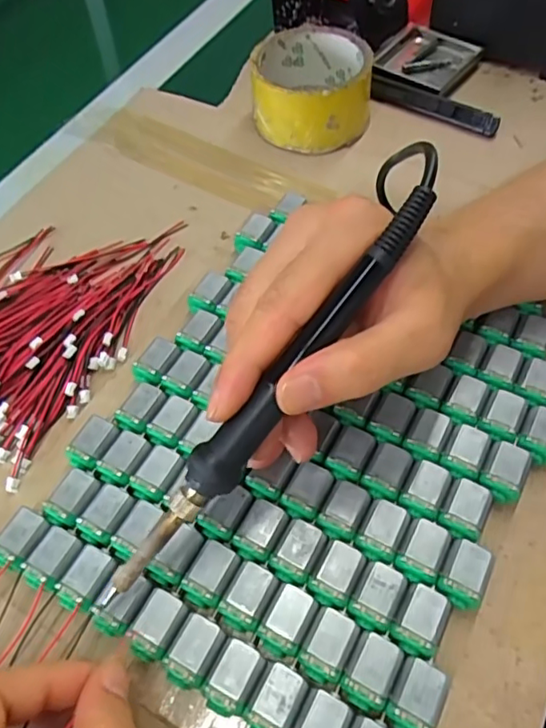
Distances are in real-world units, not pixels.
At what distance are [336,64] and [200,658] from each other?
0.413 metres

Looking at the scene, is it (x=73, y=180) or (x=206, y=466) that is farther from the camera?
(x=73, y=180)

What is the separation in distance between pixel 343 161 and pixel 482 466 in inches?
9.69

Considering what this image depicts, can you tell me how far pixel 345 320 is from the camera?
223 mm

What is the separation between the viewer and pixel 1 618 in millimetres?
262

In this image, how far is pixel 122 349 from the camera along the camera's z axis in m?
0.332

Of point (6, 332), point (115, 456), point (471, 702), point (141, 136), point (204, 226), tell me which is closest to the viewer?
point (471, 702)

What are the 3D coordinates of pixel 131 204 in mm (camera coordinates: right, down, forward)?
(-98, -111, 402)

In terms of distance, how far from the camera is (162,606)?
0.810ft

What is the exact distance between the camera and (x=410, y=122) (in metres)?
0.443

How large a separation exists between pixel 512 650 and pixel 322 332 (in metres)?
0.159

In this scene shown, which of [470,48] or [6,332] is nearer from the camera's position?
[6,332]

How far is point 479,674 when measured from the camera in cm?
24.2

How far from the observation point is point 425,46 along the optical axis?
481mm

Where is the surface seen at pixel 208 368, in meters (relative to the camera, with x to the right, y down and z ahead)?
(-0.035, 0.002, 0.314)

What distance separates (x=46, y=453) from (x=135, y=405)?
0.053 m

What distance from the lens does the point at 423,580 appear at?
249 millimetres

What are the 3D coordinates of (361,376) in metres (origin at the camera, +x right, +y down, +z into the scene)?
(0.032, 0.005, 0.212)

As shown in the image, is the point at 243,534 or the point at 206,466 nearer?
the point at 206,466

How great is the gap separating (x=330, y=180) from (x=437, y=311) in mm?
211

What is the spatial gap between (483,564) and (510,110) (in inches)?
13.49

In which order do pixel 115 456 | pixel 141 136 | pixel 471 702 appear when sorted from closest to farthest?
pixel 471 702, pixel 115 456, pixel 141 136

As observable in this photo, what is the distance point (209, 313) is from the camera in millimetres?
331
